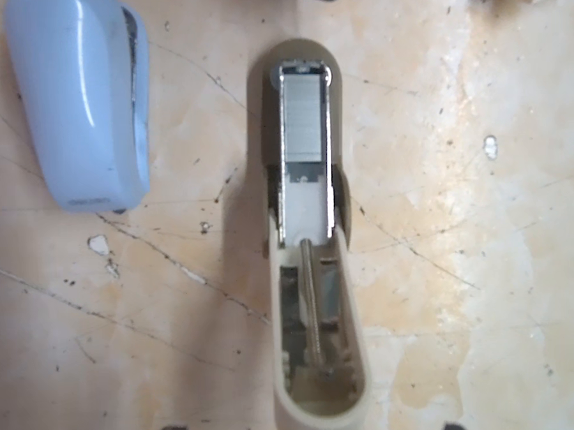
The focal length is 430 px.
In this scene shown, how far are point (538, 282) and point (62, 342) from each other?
176 millimetres

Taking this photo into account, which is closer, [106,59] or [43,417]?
[106,59]

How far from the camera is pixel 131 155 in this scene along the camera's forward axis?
0.130 meters

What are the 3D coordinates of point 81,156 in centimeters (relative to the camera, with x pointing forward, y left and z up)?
(12.0, 5.5, 1.5)

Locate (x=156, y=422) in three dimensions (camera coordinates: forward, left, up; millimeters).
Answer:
(160, 46, -69)

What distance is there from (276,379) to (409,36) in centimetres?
11.7

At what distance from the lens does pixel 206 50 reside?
0.147m

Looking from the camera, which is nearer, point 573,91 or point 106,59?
point 106,59

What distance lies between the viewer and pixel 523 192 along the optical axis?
0.517ft

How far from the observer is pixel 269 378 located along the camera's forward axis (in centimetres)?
16.0

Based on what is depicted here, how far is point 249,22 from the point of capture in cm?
14.7

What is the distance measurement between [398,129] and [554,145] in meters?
0.061

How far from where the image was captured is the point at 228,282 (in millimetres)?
156

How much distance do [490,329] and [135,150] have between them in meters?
0.141

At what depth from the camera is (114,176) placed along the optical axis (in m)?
0.124

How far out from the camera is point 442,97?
15.2 cm

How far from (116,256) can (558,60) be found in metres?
0.173

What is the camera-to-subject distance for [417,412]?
0.165m

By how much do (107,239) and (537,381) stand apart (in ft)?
0.556

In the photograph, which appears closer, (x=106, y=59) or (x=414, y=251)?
(x=106, y=59)

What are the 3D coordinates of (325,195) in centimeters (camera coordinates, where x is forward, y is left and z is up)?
(13.5, -1.3, 0.6)
